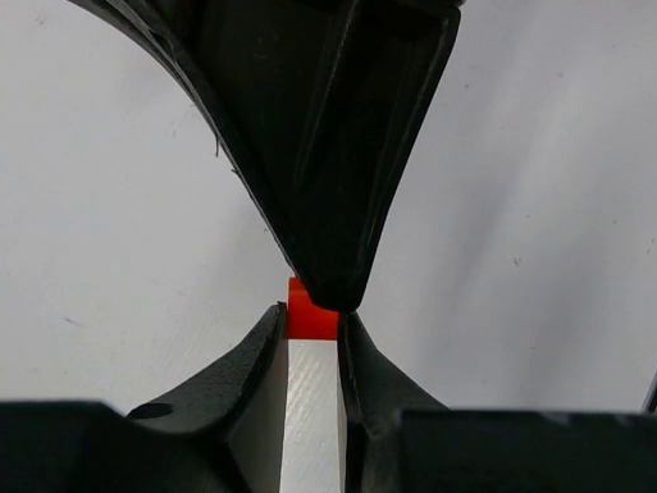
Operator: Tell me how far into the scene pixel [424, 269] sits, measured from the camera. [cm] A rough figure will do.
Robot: 35cm
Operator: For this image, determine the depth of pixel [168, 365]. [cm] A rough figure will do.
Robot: 36cm
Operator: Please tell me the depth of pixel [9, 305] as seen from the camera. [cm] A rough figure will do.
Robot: 39cm
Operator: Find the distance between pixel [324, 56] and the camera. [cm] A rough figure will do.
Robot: 12cm
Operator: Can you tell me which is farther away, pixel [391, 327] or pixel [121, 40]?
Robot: pixel [121, 40]
